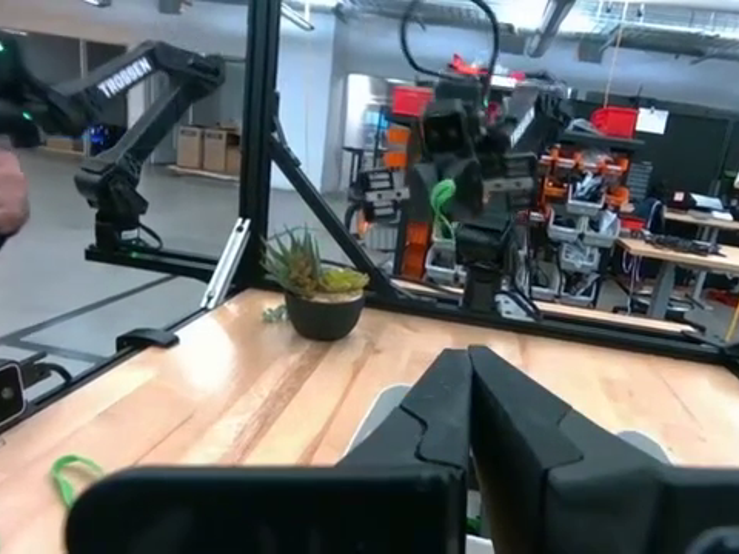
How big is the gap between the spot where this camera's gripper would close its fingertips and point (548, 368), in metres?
0.542

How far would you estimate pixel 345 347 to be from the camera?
608 mm

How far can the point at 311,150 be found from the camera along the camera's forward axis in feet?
16.226

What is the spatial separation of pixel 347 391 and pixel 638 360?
41.5 cm

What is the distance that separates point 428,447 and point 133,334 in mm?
575

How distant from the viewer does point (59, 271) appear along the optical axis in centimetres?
332.5

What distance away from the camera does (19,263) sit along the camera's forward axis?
3.371 metres

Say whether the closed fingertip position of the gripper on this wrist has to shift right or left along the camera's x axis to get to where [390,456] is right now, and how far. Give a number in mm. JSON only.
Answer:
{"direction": "left", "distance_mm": 18}

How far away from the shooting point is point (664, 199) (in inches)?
133.91

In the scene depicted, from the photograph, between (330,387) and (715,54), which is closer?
(330,387)

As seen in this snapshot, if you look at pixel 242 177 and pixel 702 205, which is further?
pixel 702 205

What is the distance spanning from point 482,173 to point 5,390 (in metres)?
0.447

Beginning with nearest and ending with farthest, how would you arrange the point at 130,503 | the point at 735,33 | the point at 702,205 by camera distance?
the point at 130,503, the point at 702,205, the point at 735,33

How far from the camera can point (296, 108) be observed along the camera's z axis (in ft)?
16.027

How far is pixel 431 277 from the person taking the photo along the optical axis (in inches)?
94.48

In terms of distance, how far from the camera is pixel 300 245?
0.616 metres

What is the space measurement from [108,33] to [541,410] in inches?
228.65

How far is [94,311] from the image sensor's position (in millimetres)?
2790

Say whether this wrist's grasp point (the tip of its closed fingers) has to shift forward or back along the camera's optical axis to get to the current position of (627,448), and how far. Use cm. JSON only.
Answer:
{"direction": "back", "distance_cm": 4.9}

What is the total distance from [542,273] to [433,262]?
0.535 meters

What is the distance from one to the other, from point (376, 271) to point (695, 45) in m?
4.744

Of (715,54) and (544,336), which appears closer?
(544,336)

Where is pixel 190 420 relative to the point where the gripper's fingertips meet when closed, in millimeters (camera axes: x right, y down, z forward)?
(-171, 103, 327)

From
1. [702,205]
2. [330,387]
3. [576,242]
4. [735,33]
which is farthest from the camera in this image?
[735,33]

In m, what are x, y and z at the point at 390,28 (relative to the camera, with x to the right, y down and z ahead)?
(0.202, -2.309, 4.614)

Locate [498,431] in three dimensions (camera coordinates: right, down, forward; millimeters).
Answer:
(19, 23, 73)

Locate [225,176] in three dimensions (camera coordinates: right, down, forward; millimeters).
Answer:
(-1392, -986, 5018)
